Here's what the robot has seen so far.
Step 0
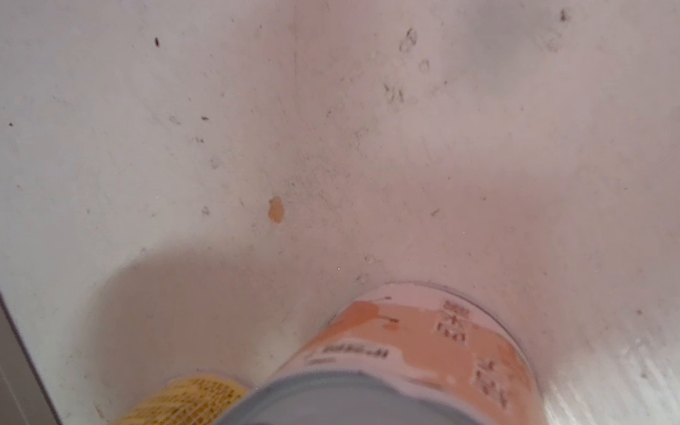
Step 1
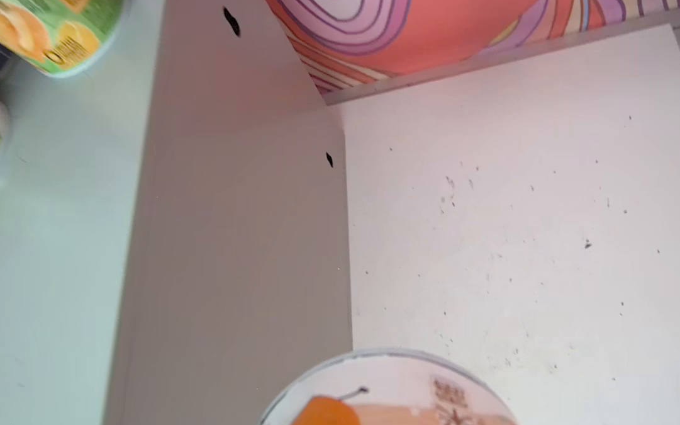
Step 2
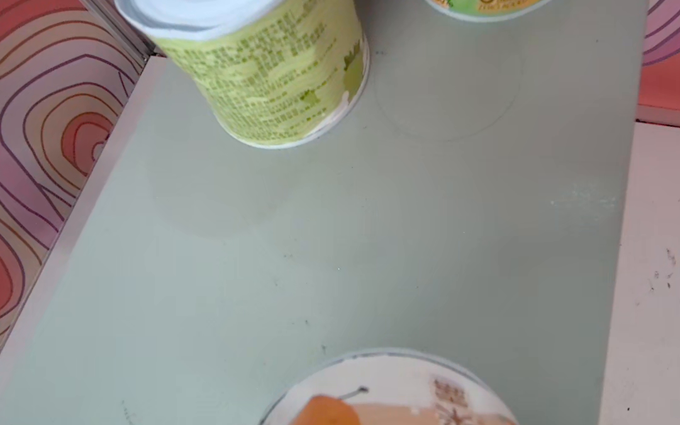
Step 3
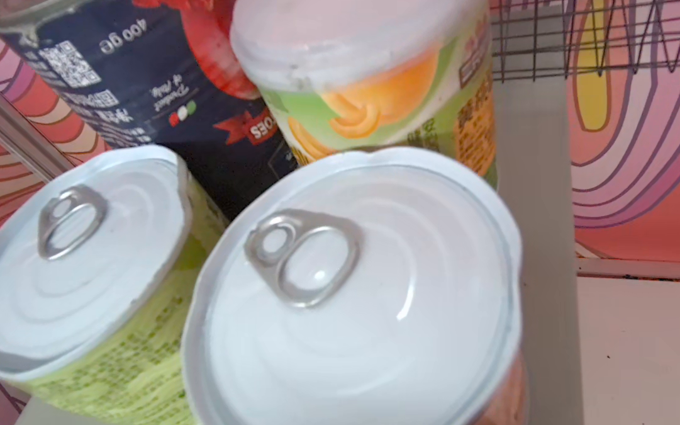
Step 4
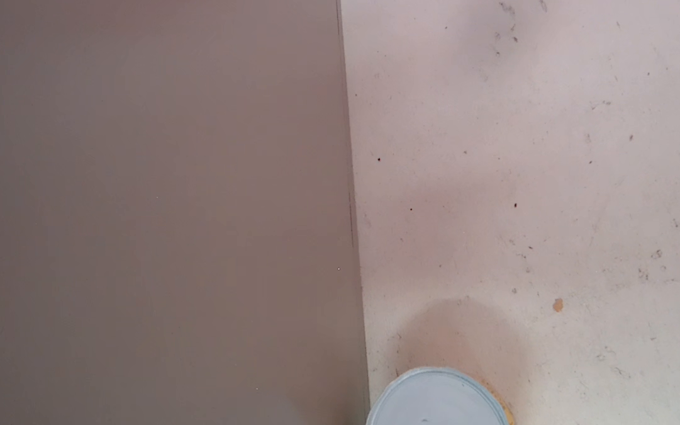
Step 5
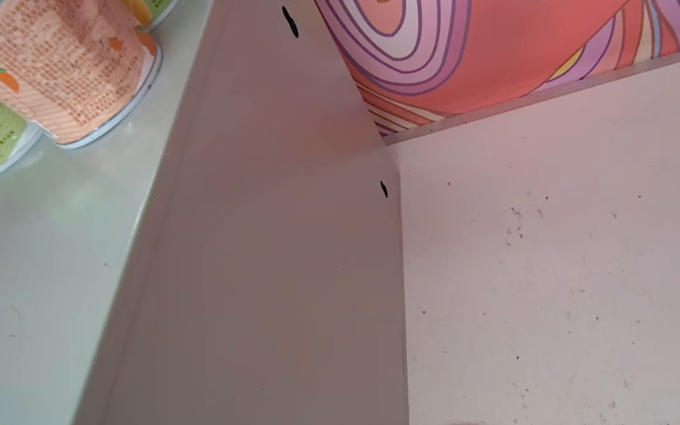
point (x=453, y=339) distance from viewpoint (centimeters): 44.3
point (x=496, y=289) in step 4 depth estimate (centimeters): 26.9
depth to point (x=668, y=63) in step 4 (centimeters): 27.3
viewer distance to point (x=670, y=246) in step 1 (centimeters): 43.0
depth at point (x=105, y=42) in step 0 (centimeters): 15.8
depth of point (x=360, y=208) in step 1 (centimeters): 57.8
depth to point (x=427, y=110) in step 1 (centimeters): 59.7
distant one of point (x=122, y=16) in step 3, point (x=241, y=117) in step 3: point (x=241, y=117) in step 3
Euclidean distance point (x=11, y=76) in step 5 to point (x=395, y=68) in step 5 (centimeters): 46.1
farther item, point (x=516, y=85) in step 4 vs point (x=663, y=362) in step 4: point (x=516, y=85) in step 4
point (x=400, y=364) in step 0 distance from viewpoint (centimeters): 7.5
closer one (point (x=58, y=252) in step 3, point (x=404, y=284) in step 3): point (x=404, y=284) in step 3
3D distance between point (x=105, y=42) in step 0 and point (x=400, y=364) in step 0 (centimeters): 14.8
